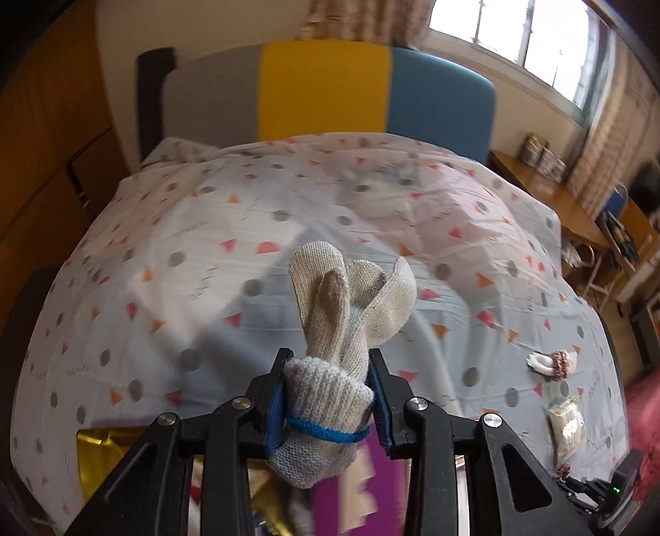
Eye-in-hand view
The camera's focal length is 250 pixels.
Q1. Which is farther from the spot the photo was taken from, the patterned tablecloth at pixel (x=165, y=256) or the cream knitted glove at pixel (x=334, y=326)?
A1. patterned tablecloth

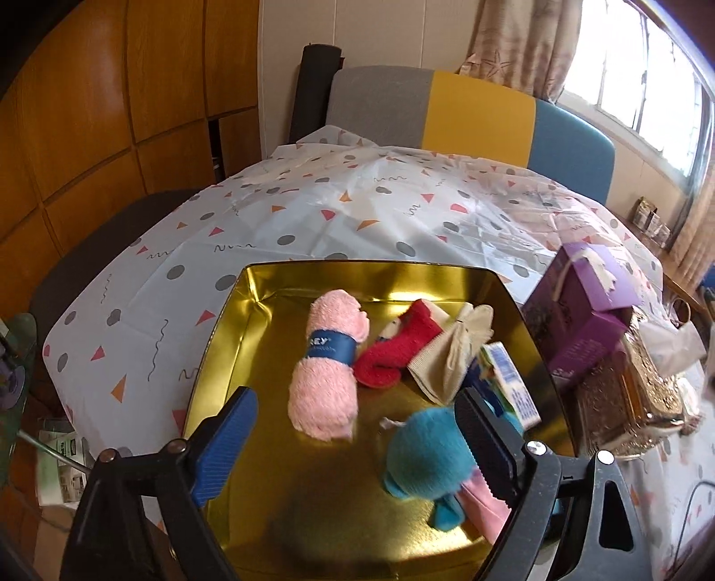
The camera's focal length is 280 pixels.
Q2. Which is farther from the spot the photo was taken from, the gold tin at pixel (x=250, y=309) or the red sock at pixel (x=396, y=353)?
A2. gold tin

